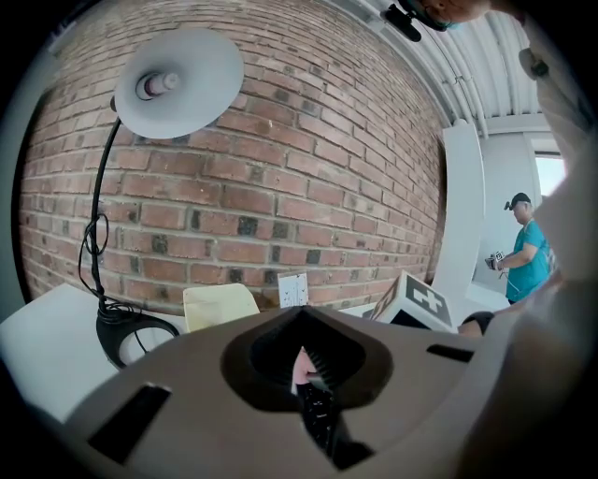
Is the surface at (348,181) located more distant from the camera compared to the surface at (253,171)? Format: JSON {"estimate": true}
What's farther from the viewpoint: the surface at (350,166) or the surface at (422,226)? Format: JSON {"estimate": "surface at (422,226)"}
Which is the more distant of the surface at (338,116) and the surface at (412,209)? Format: JSON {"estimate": "surface at (412,209)"}
Distance of the surface at (327,136) from the lens, in millimeters? Format: JSON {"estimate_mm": 335}
